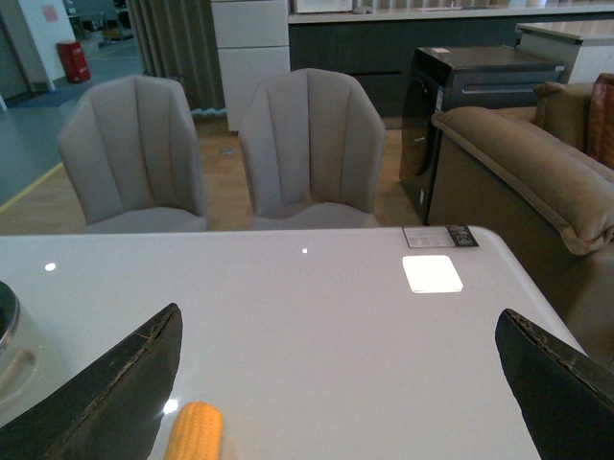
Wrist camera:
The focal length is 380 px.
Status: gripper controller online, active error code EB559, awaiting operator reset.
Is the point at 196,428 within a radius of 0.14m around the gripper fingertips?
no
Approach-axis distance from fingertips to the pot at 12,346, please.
0.19m ahead.
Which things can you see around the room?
A white table, two grey chairs, a brown sofa, cabinets, a dark appliance, a curtain, an orange object and part of a pot-like container
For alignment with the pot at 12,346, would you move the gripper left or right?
Left.
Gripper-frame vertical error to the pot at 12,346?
It's 0.22m down.
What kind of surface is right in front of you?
You are facing a smooth white tabletop.
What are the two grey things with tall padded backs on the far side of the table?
Chairs
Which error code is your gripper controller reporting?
EB559
